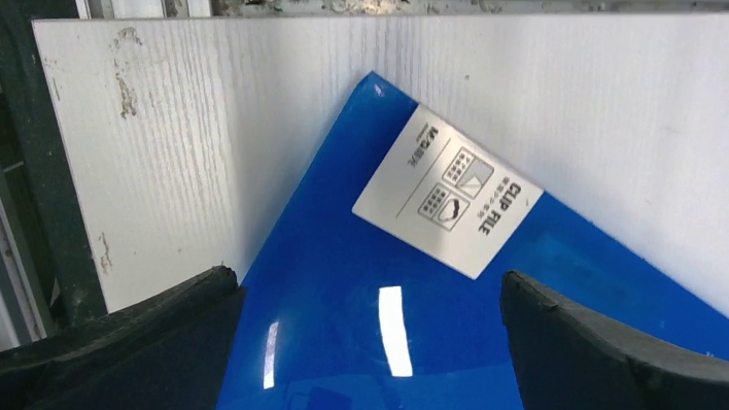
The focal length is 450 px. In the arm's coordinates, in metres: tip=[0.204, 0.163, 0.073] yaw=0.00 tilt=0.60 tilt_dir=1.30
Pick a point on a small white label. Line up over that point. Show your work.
Small white label: pixel (444, 197)
Where the gripper would land: (350, 225)
Gap right in the image ≈ 0.040 m
Gap up in the image ≈ 0.014 m
Image right, in the arm's axes = (cos(yaw), sin(yaw)) = (cos(0.00), sin(0.00)) = (1.000, 0.000)
Image up, in the arm's axes = (-sin(yaw), cos(yaw)) = (0.000, 1.000)
Move = gap right × image right + gap up × image up = 0.040 × (1.000, 0.000) + 0.014 × (0.000, 1.000) = (0.040, 0.014) m
Goal = tip + move = (0.204, 0.163) + (0.040, 0.014) = (0.244, 0.177) m
Length of the move = √(0.040² + 0.014²) = 0.042 m
Lined up before the move (within 0.02 m)? 0.042 ≥ 0.02, so no
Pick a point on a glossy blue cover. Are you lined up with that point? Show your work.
Glossy blue cover: pixel (316, 408)
Where the gripper would land: (350, 225)
Gap right in the image ≈ -0.020 m
Gap up in the image ≈ -0.107 m
Image right, in the arm's axes = (cos(yaw), sin(yaw)) = (cos(0.00), sin(0.00)) = (1.000, 0.000)
Image up, in the arm's axes = (-sin(yaw), cos(yaw)) = (0.000, 1.000)
Move = gap right × image right + gap up × image up = -0.020 × (1.000, 0.000) + (-0.107) × (0.000, 1.000) = (-0.020, -0.107) m
Goal = tip + move = (0.204, 0.163) + (-0.020, -0.107) = (0.184, 0.056) m
Length of the move = √((-0.020)² + (-0.107)²) = 0.109 m
Lined up (within 0.02 m)? 0.109 ≥ 0.02, so no
